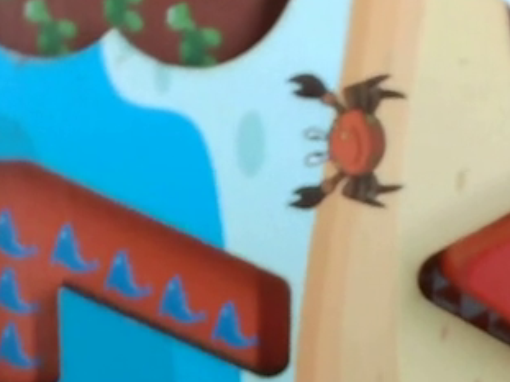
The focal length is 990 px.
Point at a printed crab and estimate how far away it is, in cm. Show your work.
Position in the image: (356, 141)
Opposite edges: (347, 88), (349, 196)
Apparent span = √((349 − 347)² + (196 − 88)²) = 108 px
True span ≈ 1.1 cm
Depth = focal length × true span / apparent span = 990 × 1.1 / 108 = 10.1 cm
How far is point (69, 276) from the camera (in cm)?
11.2
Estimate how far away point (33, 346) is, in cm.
11.3
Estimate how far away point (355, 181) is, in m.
0.11
